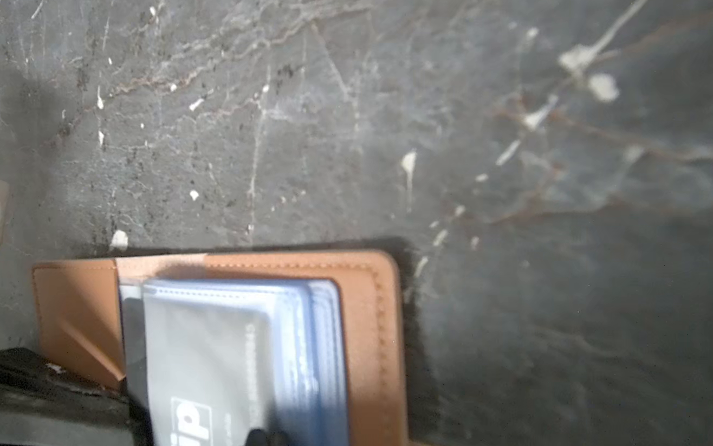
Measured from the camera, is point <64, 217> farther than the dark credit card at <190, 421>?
yes
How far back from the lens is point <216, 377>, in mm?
94 millimetres
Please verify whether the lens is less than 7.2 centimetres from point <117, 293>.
no
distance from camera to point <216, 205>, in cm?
10.5 centimetres
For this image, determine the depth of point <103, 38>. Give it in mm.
120 millimetres
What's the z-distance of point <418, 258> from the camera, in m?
0.084 metres
